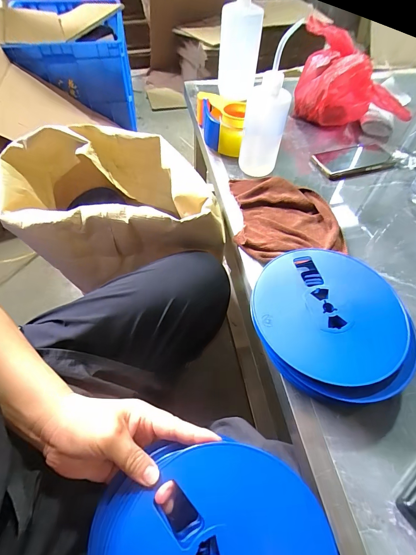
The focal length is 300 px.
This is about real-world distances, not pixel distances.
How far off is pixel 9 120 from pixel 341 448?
123.2 cm

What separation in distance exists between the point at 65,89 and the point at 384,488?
5.034ft

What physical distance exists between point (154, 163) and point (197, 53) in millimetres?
1319

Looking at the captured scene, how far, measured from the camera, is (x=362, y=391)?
0.965 feet

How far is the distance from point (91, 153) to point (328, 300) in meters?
0.449

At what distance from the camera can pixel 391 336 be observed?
318 millimetres

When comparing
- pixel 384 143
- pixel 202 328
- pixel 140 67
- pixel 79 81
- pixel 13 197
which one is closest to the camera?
pixel 202 328

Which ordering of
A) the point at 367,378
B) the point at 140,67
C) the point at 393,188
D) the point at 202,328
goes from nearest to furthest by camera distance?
1. the point at 367,378
2. the point at 202,328
3. the point at 393,188
4. the point at 140,67

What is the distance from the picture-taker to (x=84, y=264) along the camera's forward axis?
545 mm

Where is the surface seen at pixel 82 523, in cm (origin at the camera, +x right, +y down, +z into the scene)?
(-12.1, 23.6, 28.3)

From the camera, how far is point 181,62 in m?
1.715

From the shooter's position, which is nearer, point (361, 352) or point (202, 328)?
point (361, 352)

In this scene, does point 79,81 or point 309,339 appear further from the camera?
point 79,81

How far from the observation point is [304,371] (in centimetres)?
29.7

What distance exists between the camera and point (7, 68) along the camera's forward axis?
102.4 centimetres

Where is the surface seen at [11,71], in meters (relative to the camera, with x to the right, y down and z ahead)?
(-0.687, -0.718, 1.029)

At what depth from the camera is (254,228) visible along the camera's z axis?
0.486 metres

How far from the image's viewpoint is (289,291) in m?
0.358

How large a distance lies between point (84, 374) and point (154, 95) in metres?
1.741

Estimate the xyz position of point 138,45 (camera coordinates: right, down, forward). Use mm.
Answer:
(-415, -1383, 1763)

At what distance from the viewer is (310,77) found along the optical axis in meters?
0.656

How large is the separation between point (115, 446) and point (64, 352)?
0.560ft

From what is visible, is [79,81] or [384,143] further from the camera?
[79,81]
